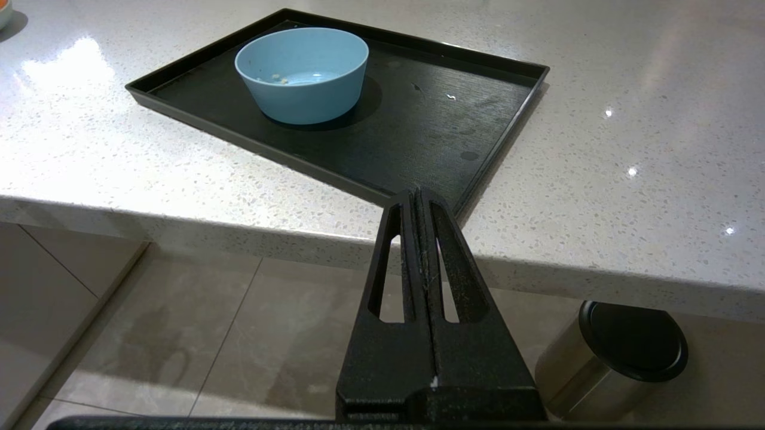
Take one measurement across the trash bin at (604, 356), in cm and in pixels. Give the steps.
Physical size ≈ 21.7 cm
Opposite edges: (576, 318), (638, 402)
Size in the image = √((638 − 576)² + (402 − 318)²) = 104 px
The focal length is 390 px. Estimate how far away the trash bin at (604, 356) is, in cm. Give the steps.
Distance from the camera = focal length × physical size / size in the image = 390 × 21.7 / 104 = 81.4 cm
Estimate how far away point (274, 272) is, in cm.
126.0
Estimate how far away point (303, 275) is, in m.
1.251
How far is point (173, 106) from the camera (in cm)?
34.7
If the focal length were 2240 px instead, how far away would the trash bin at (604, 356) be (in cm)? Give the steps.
Distance from the camera = focal length × physical size / size in the image = 2240 × 21.7 / 104 = 467.4 cm
